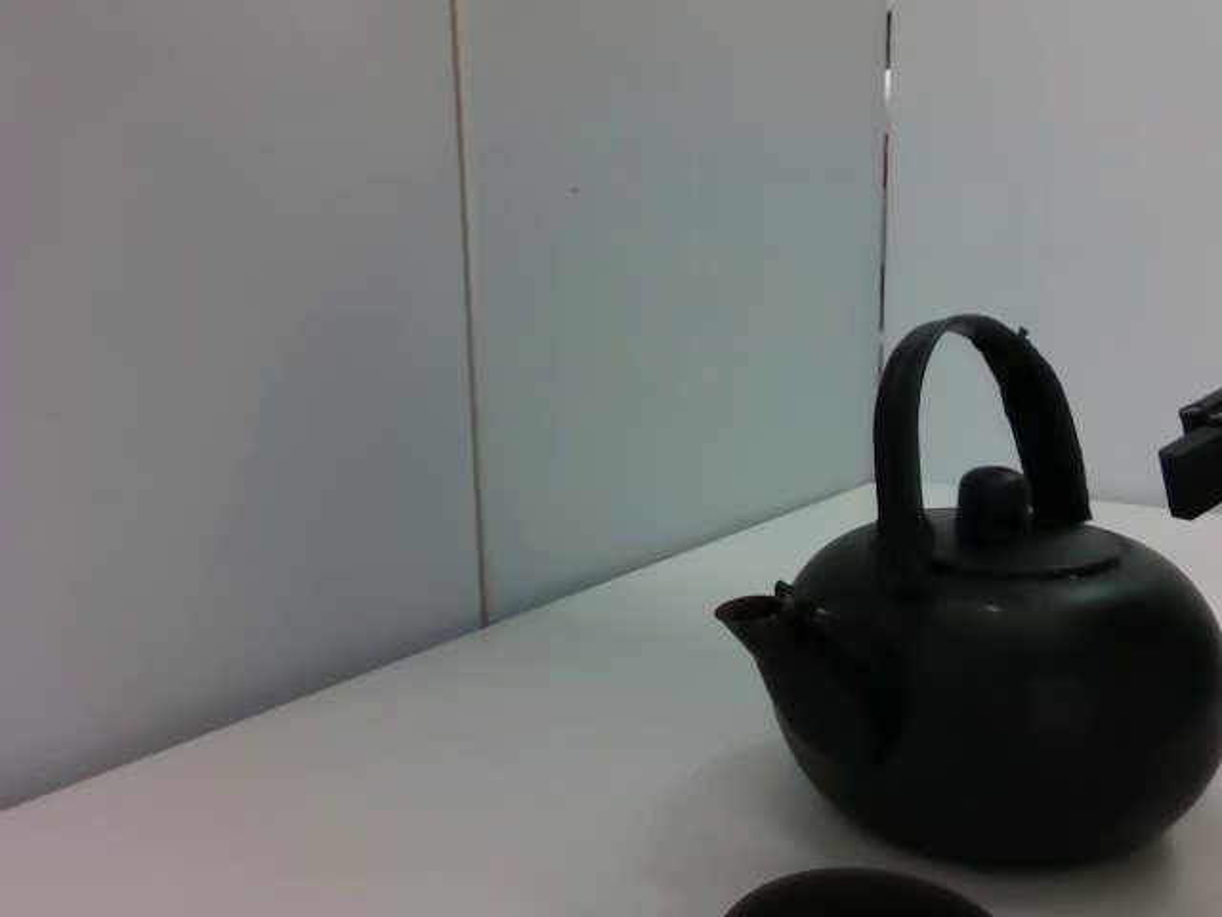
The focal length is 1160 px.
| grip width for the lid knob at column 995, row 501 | 2.1 centimeters. |
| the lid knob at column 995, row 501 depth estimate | 34.9 centimeters. |
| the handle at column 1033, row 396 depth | 37.5 centimeters. |
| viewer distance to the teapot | 31.4 centimeters. |
